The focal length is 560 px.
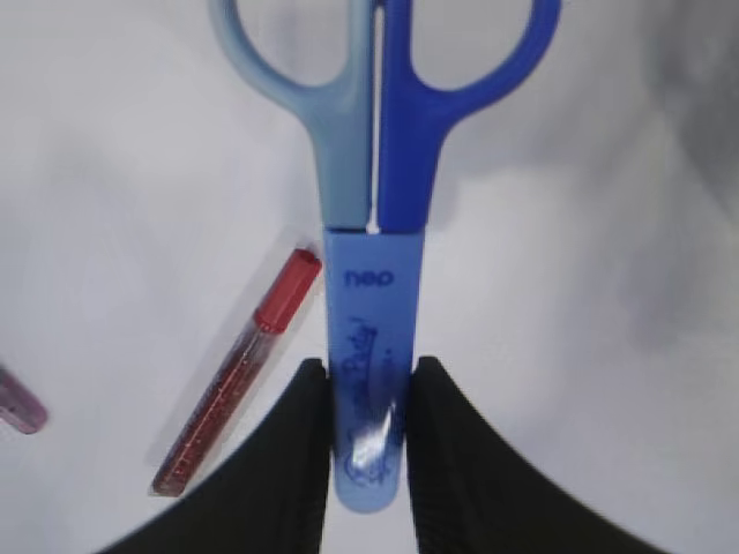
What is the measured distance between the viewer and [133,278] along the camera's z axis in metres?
0.229

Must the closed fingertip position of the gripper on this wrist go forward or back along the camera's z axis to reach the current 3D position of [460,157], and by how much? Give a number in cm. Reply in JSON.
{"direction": "forward", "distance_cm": 8.0}

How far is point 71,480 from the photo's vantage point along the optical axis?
0.262m

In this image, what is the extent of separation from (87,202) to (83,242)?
0.017 m

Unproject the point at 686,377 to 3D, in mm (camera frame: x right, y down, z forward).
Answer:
(119, 47, 216)

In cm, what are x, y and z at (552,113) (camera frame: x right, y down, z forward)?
(6.1, -4.8, 19.3)

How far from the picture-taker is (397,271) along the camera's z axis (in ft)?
0.326

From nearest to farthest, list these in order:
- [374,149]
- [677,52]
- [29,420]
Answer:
[374,149] → [677,52] → [29,420]

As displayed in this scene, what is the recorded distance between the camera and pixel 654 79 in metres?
0.186

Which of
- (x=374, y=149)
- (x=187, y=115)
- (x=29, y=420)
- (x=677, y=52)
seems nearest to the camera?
(x=374, y=149)

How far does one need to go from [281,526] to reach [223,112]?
0.169m

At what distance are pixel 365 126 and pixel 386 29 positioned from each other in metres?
0.015

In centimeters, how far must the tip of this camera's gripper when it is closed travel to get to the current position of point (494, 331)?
11.0

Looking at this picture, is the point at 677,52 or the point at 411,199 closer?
the point at 411,199

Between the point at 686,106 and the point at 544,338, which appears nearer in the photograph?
the point at 686,106

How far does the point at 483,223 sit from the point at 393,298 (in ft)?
0.371

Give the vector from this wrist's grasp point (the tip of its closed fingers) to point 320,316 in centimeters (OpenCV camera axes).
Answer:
(-1.9, -0.1, 10.5)

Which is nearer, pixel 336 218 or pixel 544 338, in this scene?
pixel 336 218

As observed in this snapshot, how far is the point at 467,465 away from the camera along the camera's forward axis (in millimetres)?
78

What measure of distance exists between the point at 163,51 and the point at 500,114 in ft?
0.394

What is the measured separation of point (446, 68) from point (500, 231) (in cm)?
6.1

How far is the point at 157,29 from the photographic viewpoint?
0.199 metres

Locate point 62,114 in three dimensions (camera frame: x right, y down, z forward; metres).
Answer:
(-0.115, -0.052, 0.212)

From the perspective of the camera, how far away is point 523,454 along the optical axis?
0.233m

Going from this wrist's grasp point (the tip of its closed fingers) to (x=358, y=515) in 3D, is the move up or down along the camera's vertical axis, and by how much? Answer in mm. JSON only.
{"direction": "down", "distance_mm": 89}

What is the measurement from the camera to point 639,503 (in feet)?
0.768

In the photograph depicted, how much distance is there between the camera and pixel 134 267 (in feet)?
0.746
